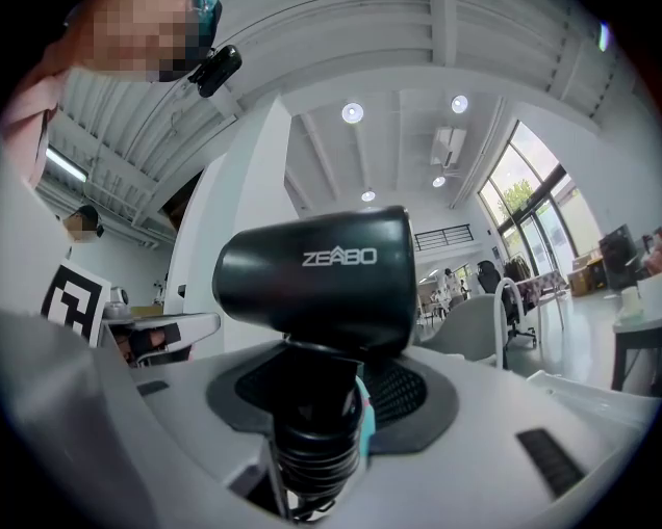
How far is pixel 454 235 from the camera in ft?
16.299

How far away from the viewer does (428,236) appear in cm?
524.9

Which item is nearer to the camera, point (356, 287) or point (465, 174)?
point (356, 287)

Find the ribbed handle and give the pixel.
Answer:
(315, 425)

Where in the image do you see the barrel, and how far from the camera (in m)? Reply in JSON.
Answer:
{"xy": [320, 279], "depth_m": 0.078}

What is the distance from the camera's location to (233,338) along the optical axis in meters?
0.304

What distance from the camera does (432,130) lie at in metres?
3.169

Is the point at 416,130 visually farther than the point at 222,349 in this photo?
Yes

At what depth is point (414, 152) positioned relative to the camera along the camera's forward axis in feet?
13.011

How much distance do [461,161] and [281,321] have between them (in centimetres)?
663.9

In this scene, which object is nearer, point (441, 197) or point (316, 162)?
point (316, 162)

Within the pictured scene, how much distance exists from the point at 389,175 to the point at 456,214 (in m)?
3.046

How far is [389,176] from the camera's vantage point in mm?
4994

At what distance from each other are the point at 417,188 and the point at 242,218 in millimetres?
6894

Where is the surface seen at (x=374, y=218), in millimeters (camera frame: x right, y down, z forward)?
(23, -24, 80)

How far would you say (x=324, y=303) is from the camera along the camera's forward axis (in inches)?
3.05

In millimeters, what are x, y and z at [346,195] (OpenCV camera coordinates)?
(612, -2791, 6033)

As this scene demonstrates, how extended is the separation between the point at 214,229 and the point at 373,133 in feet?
16.389

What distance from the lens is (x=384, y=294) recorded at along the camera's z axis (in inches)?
2.73
